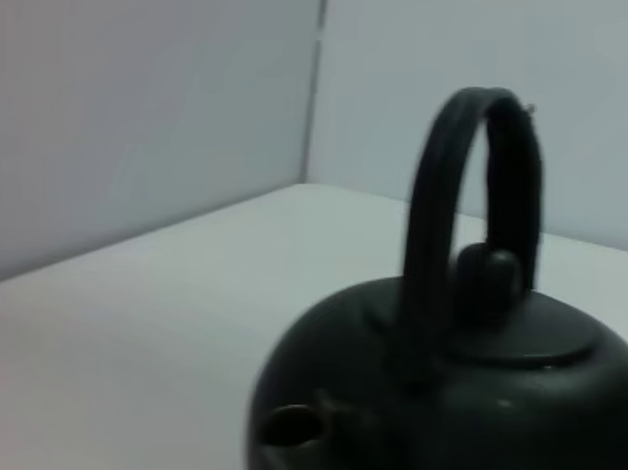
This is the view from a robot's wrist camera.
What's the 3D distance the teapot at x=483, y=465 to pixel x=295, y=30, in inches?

approx. 22.1 inches

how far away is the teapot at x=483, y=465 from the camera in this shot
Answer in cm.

approx. 26.3 centimetres

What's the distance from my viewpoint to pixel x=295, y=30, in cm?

approx. 77.8 centimetres

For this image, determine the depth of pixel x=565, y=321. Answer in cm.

approx. 30.9 centimetres

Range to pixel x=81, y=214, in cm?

approx. 60.4 centimetres

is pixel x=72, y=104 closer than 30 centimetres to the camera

nope

